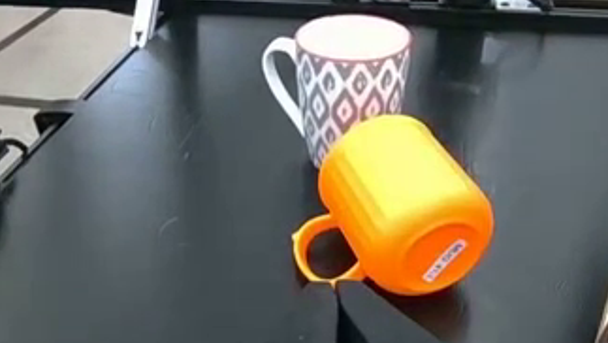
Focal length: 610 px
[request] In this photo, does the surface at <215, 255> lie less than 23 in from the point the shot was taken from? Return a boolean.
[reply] True
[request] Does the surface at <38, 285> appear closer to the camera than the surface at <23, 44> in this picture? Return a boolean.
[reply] True
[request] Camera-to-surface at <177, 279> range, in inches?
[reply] 15.3
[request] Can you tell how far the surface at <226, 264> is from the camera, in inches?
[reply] 15.8
